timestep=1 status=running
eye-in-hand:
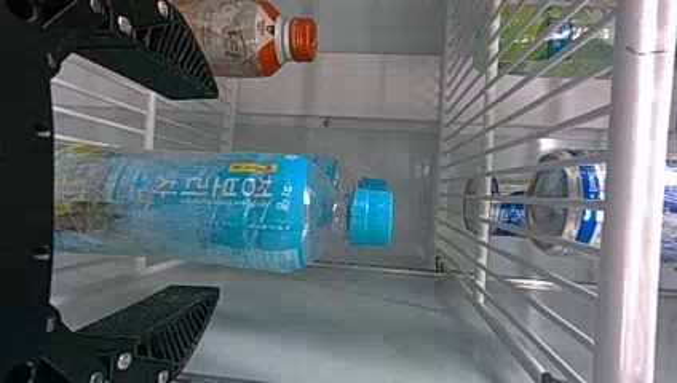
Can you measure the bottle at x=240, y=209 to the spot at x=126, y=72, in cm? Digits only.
7.4
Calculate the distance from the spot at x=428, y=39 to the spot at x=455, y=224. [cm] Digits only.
24.0
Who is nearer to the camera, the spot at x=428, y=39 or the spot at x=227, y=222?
spot at x=227, y=222
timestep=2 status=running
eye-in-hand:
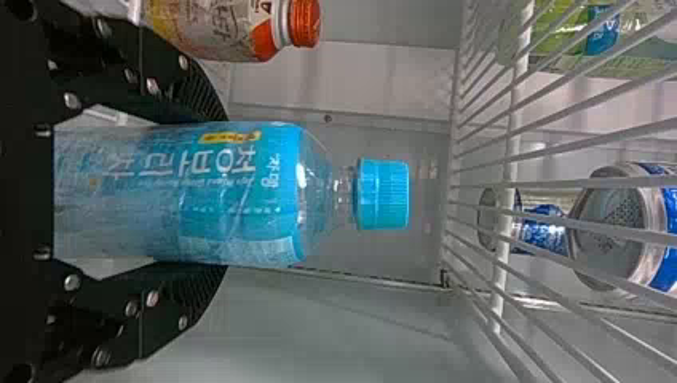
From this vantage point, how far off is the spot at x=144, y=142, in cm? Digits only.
15.1
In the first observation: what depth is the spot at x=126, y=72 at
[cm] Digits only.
14.0
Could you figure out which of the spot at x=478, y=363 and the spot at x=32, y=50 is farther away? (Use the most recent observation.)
spot at x=478, y=363
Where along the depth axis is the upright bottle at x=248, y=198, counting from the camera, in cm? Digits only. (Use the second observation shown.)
13.7
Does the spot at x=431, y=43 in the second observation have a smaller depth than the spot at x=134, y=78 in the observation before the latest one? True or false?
False
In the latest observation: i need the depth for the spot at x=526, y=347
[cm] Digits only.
18.2
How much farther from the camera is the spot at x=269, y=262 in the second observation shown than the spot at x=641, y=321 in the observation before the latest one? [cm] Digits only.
4.5
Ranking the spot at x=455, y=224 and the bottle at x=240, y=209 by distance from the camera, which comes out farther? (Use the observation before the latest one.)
spot at x=455, y=224
